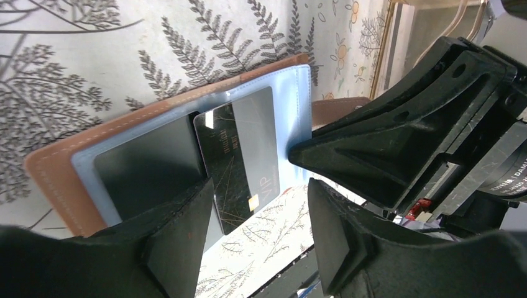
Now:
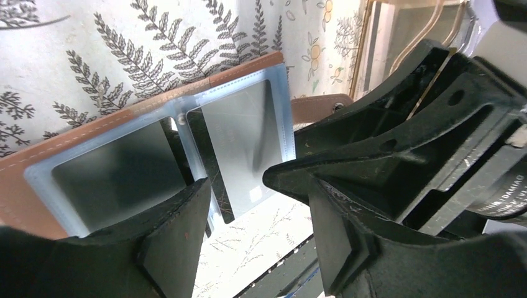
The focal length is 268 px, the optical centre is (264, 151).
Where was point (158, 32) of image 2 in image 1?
[211, 33]
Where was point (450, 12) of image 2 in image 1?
[471, 12]
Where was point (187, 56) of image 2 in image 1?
[234, 55]
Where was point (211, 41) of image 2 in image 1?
[254, 41]
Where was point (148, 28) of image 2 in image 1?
[203, 30]
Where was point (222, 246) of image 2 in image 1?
[254, 236]
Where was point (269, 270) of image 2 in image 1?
[293, 262]
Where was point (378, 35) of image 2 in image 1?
[398, 35]
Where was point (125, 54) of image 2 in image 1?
[184, 53]
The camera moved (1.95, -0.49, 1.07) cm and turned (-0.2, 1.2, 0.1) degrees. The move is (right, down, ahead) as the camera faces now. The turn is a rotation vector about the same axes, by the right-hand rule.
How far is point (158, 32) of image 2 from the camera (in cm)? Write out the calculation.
In image 1: (211, 33)
Lens distortion: small
With the camera's turn undone = (211, 33) rotated by (0.2, -1.2, -0.1) degrees = (205, 31)
Shift in x = 205 − 158 = 47 px
Pixels from centre = 205 − 264 = -59 px
Depth = (focal length × move right − pixels from centre × move ahead) ÷ shift = (268 × 1.95 − (-59) × 1.07) ÷ 47 = (522.6 − (-63.13)) ÷ 47 = 585.73 ÷ 47 = 12.5 cm
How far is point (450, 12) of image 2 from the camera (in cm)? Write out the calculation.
In image 1: (471, 12)
Lens distortion: small
With the camera's turn undone = (471, 12) rotated by (0.2, -1.2, -0.1) degrees = (462, 13)
Shift in x = 462 − 450 = 12 px
Pixels from centre = 462 − 264 = 198 px
Depth = (focal length × move right − pixels from centre × move ahead) ÷ shift = (268 × 1.95 − 198 × 1.07) ÷ 12 = (522.6 − 211.86) ÷ 12 = 310.74 ÷ 12 = 25.9 cm
